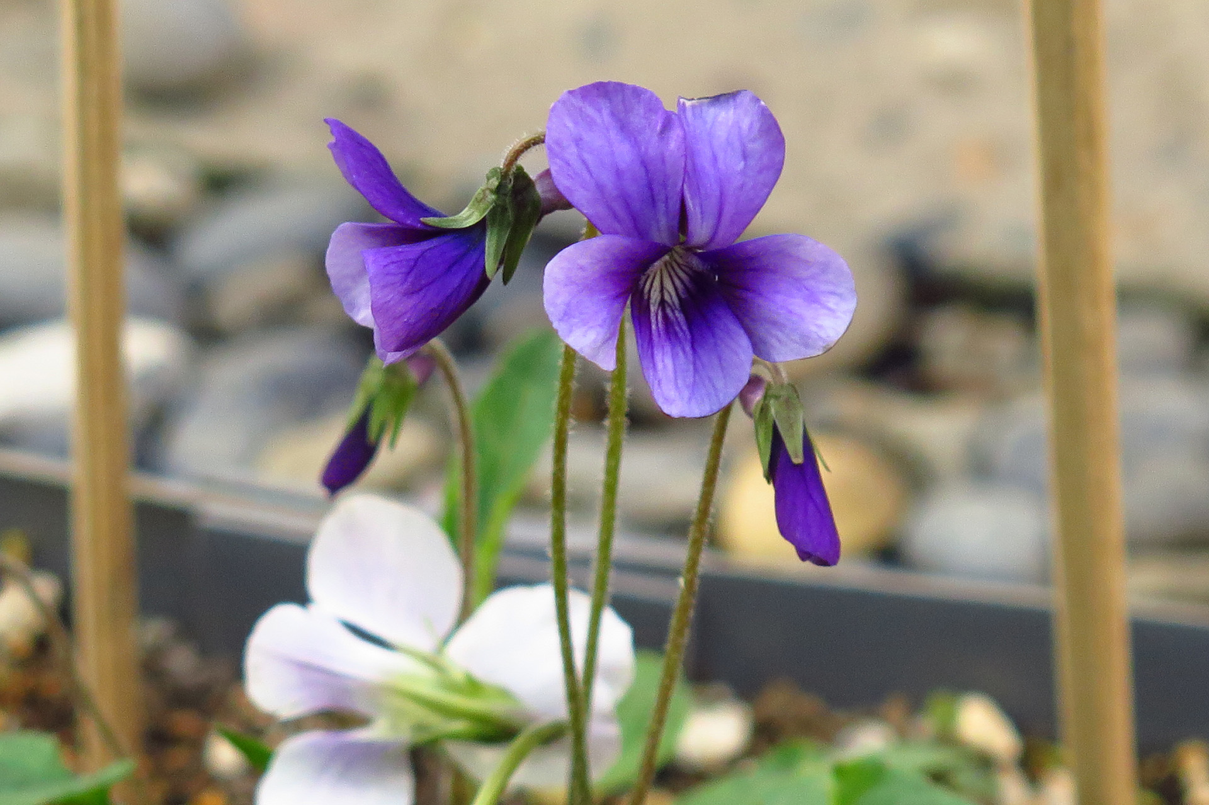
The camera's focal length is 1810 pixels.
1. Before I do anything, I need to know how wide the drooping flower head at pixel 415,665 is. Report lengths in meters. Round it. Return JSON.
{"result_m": 0.02}
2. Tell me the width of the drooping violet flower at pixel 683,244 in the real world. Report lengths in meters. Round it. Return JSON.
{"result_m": 0.02}
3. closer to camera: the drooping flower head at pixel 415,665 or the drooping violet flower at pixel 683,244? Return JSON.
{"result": "drooping violet flower"}
